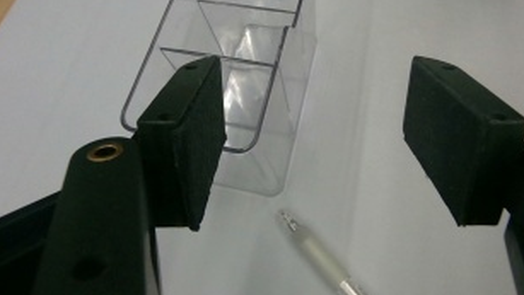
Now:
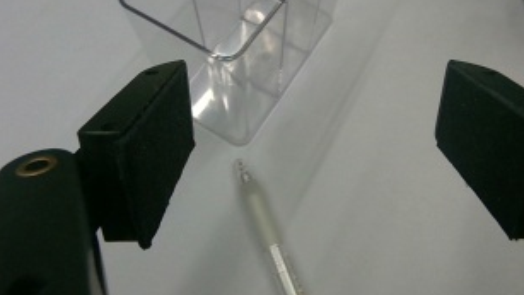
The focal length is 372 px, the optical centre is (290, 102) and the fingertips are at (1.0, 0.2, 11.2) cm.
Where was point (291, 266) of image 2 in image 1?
out of view
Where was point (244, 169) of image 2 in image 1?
[289, 218]
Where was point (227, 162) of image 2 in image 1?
[270, 215]
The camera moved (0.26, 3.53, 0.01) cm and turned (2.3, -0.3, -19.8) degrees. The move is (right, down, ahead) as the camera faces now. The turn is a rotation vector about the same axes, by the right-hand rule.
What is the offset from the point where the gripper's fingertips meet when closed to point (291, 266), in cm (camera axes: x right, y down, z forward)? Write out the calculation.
In image 1: out of view, so can't triangulate
Estimated depth: about 20.7 cm
Right of the camera = (x - centre x) * depth / focal length = (291 - 290) * 20.7 / 372 = 0.1 cm
Down from the camera = (y - centre y) * depth / focal length = (266 - 102) * 20.7 / 372 = 9.1 cm
From the fingertips = (right, down, depth) - fingertips = (0.1, 9.1, 20.7) - (1.0, 0.2, 11.2) = (-0.9, 8.9, 9.5) cm
Would the fingertips close on that exact spot? no
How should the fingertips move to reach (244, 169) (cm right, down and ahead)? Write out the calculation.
In image 1: (289, 218)
Lens distortion: small
Without the rotation = (289, 218) rotated by (-2.3, 0.3, 19.8) degrees = (249, 227)
Disparity in y = 227 - 169 = 58 px
Pixels from centre = 227 - 102 = 125 px
Depth = (focal length * move down - pixels from centre * move ahead) / disparity = (372 * 3.53 - 125 * 0.01) / 58 = (1313.16 - 1.25) / 58 = 1311.91 / 58 = 22.6 cm
Right of the camera = (x - centre x) * depth / focal length = (244 - 290) * 22.6 / 372 = -2.8 cm
Down from the camera = (y - centre y) * depth / focal length = (169 - 102) * 22.6 / 372 = 4.1 cm
From the fingertips = (right, down, depth) - fingertips = (-2.8, 4.1, 22.6) - (1.0, 0.2, 11.2) = (-3.8, 3.9, 11.4) cm
Would the fingertips close on that exact spot? no
